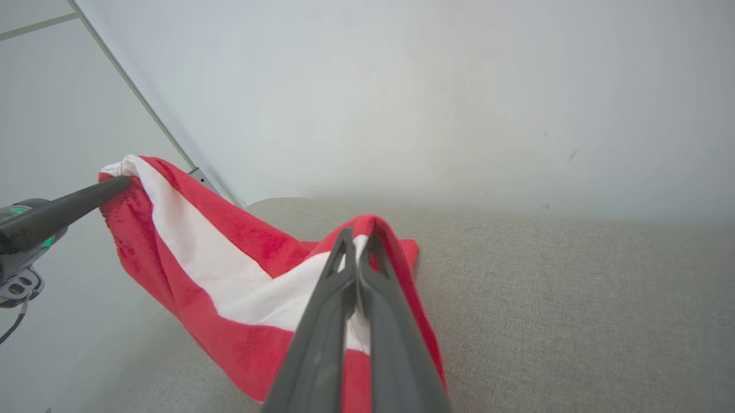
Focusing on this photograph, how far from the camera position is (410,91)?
43.0 centimetres

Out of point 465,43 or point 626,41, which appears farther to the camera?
point 465,43

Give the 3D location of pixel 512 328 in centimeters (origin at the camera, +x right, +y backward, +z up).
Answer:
(12.0, -22.8, -8.1)

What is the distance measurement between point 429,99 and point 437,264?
255 millimetres

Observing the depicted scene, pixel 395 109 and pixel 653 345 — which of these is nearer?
pixel 653 345

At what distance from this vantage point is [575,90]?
32.1cm

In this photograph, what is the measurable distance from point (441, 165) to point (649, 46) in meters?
0.279

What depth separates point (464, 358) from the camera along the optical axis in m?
0.225

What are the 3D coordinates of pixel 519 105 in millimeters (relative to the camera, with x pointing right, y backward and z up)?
(201, -362, 163)

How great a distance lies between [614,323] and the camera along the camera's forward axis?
0.652 ft

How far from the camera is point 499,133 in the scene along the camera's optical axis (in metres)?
0.398

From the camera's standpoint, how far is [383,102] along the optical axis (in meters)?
0.467

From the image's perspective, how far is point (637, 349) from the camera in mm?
180

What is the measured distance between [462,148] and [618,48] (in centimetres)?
20.9

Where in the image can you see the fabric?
(229, 281)

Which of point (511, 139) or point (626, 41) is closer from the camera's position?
point (626, 41)

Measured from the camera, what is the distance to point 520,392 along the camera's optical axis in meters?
0.190

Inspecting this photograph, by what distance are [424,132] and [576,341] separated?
36.0 cm
